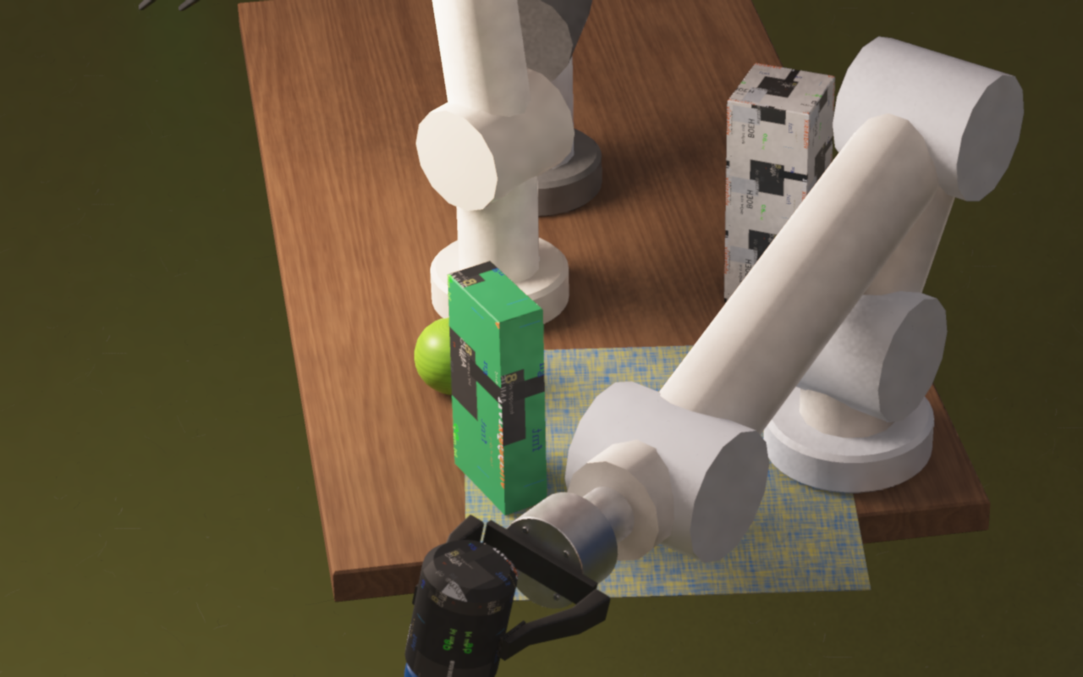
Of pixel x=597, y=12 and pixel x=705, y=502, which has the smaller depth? pixel x=705, y=502
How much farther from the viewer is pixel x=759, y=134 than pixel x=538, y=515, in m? approximately 0.42m
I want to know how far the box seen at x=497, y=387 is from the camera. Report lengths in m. approximately 2.30m
